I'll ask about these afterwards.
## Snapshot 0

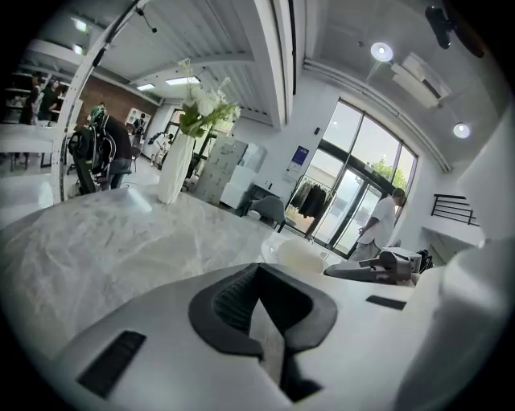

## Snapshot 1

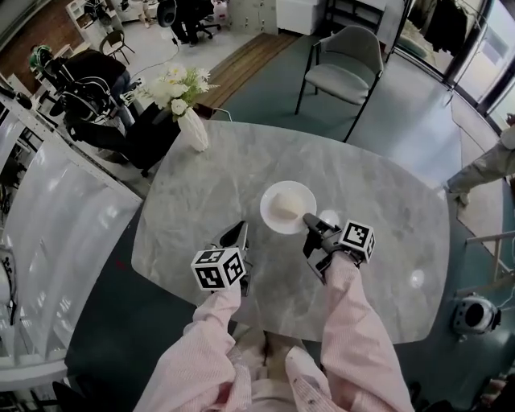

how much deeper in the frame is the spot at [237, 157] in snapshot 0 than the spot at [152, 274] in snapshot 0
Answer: Roughly 271 centimeters farther from the camera.
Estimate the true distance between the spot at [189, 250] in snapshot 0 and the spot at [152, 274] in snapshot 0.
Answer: About 9 centimeters apart.
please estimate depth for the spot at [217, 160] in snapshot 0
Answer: Estimated at 292 centimeters.
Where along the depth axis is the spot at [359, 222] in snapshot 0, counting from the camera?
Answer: Depth: 300 centimeters.
